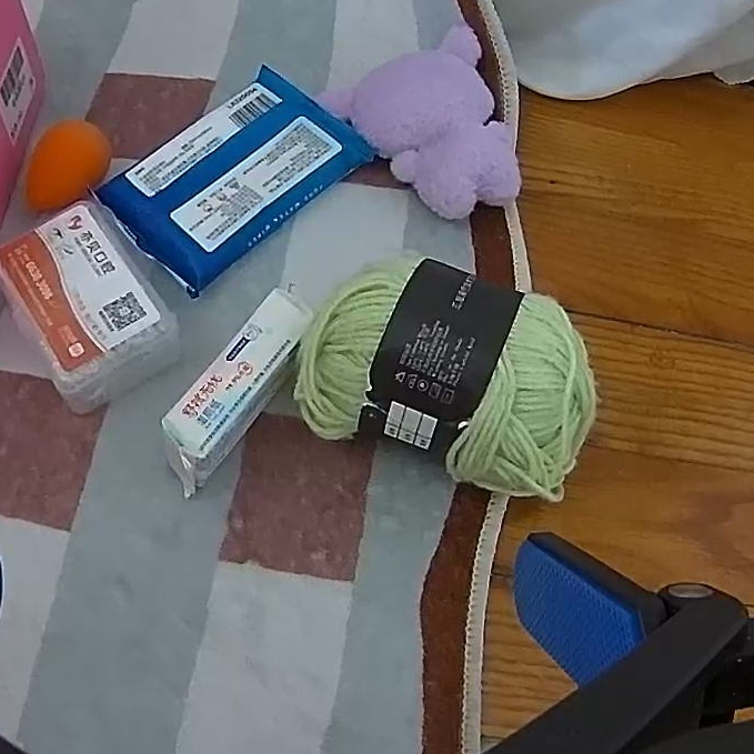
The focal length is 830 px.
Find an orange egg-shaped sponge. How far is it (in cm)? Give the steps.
Pixel: (73, 156)
Opposite edges: (25, 182), (108, 140)
Apparent size = √((108 - 25)² + (182 - 140)²) = 93 px
Real size ≈ 4.8 cm
Depth = focal length × real size / apparent size = 830 × 4.8 / 93 = 42.8 cm
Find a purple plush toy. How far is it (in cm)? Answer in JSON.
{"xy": [425, 110], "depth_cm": 39.5}
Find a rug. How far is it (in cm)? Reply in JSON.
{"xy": [277, 622], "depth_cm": 32.0}
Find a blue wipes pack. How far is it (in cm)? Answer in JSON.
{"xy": [240, 170], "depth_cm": 40.4}
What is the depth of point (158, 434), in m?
0.360
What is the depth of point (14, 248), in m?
0.377
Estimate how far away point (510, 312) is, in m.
0.297
